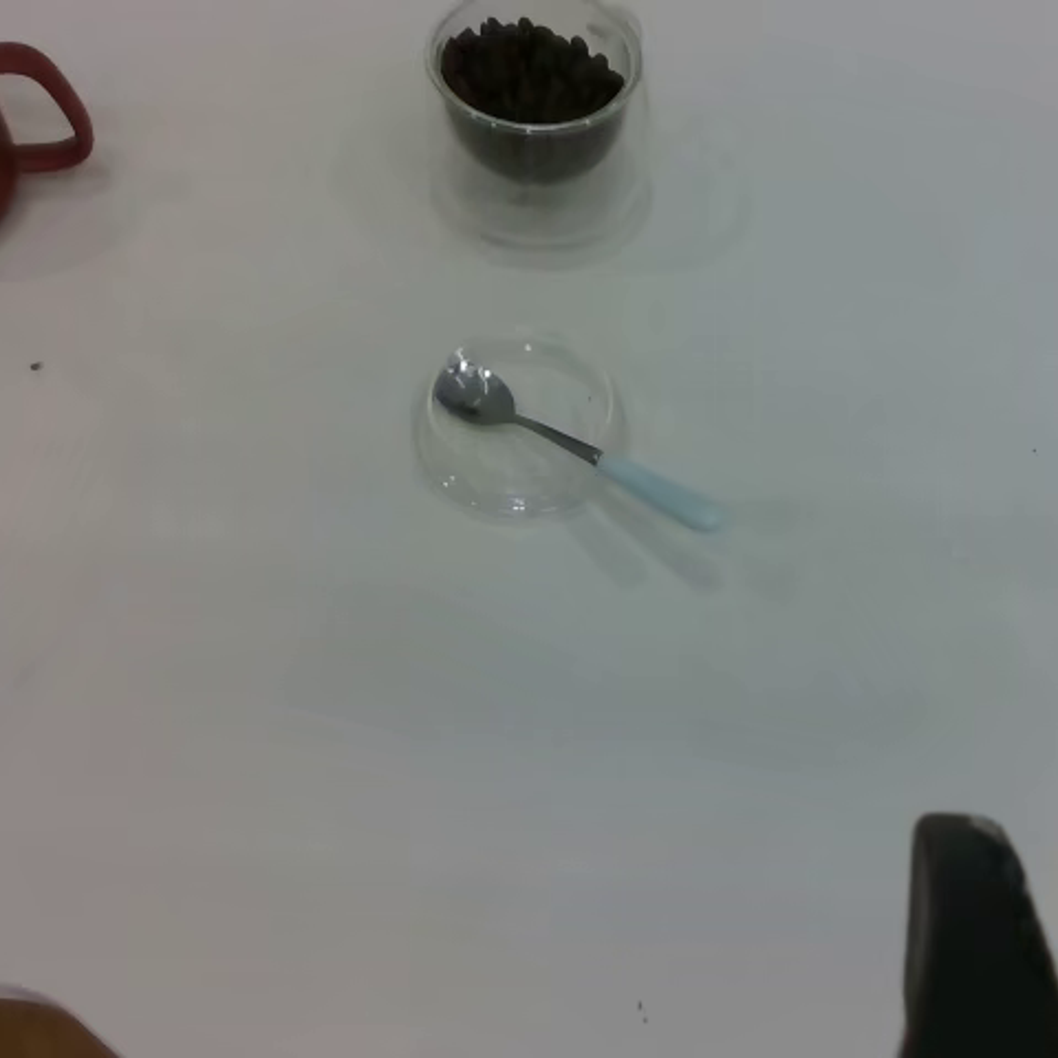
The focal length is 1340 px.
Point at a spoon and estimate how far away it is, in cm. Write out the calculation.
Pixel: (468, 386)
Endpoints: (441, 374), (703, 530)
Span in the image = sqrt((703 - 441)**2 + (530 - 374)**2) = 305 px
True span ~ 12.6 cm
Depth = focal length * true span / span in the image = 1340 * 12.6 / 305 = 55.4 cm
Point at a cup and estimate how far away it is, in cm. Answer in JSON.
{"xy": [23, 155], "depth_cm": 56.7}
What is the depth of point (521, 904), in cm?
44.9
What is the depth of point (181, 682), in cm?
47.8
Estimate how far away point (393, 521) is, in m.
0.518
